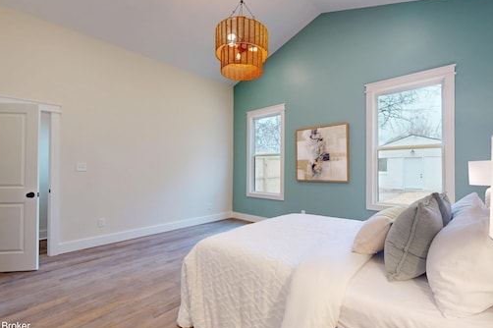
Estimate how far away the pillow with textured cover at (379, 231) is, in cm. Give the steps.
Edge pixels: (352, 251), (407, 206)
Physical span ≈ 40.2 cm
Span in the image = sqrt((407 - 352)^2 + (251 - 206)^2) = 71 px
Focal length ≈ 250 px
Depth = focal length * physical span / span in the image = 250 * 40.2 / 71 = 141.5 cm
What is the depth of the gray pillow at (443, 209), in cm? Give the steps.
Edge pixels: (434, 192), (446, 225)
Physical span ≈ 20.0 cm
Span in the image = sqrt((446 - 434)^2 + (225 - 192)^2) = 35 px
Depth = focal length * physical span / span in the image = 250 * 20.0 / 35 = 142.9 cm
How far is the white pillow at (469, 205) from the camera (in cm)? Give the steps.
Edge pixels: (451, 213), (488, 208)
Physical span ≈ 23.1 cm
Span in the image = sqrt((488 - 451)^2 + (213 - 208)^2) = 37 px
Depth = focal length * physical span / span in the image = 250 * 23.1 / 37 = 156.1 cm
